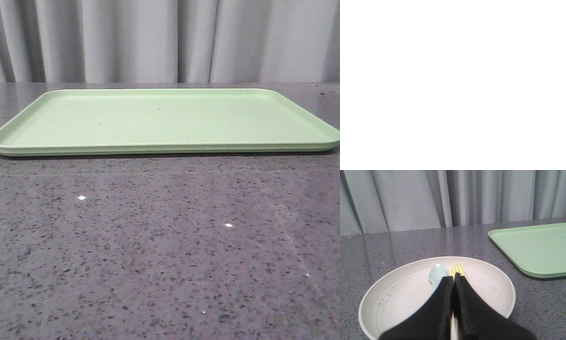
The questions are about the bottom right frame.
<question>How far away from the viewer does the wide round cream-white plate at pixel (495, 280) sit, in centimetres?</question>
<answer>27.0 centimetres</answer>
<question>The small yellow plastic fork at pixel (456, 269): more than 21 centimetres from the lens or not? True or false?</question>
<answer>True</answer>
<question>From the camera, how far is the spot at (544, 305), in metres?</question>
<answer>0.230 metres</answer>
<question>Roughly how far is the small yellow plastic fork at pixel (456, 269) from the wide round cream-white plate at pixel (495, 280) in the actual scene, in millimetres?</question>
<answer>75 millimetres</answer>
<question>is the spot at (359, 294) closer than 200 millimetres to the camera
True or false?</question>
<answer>False</answer>
